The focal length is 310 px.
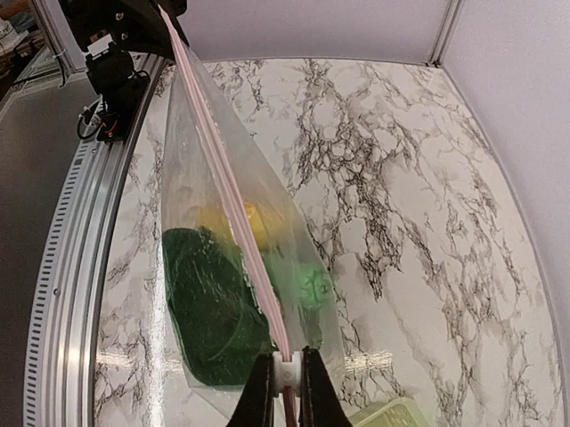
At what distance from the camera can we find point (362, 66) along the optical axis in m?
0.643

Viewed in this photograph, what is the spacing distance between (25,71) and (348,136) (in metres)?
1.070

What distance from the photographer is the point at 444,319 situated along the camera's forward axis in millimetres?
364

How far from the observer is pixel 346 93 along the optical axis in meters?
0.588

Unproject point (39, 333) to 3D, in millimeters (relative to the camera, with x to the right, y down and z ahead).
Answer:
(-362, 185, 344)

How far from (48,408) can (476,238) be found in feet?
2.309

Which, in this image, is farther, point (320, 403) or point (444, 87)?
point (444, 87)

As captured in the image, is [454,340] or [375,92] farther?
[375,92]

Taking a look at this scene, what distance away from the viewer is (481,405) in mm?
298

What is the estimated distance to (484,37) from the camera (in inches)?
19.71

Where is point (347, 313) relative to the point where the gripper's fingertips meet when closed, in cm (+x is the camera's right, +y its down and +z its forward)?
(8.9, 8.0, 28.1)

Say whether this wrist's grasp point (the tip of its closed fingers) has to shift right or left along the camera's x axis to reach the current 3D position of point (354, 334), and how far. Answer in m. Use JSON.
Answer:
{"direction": "right", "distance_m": 0.096}

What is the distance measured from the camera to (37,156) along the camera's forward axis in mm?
520

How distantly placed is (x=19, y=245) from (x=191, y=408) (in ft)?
1.358

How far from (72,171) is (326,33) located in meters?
0.649

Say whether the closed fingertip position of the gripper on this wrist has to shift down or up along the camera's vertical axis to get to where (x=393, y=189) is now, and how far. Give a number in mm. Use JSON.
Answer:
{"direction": "up", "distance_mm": 87}

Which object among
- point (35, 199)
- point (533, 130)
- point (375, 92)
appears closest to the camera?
point (533, 130)

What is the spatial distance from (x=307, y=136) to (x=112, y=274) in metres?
0.389

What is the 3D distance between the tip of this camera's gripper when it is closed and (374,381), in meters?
0.308

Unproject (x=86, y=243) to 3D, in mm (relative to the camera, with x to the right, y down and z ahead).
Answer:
(-302, 50, 421)

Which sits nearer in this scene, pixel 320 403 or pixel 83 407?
pixel 320 403

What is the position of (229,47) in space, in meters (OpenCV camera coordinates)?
(-0.120, -0.408, 0.685)

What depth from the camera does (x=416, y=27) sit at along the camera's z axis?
0.637 m

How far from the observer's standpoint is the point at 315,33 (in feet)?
2.181

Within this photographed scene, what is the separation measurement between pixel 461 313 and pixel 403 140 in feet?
1.052

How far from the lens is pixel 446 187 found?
18.61 inches

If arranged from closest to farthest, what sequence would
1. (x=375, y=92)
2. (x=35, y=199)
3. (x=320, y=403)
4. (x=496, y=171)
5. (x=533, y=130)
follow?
(x=320, y=403) → (x=533, y=130) → (x=35, y=199) → (x=496, y=171) → (x=375, y=92)
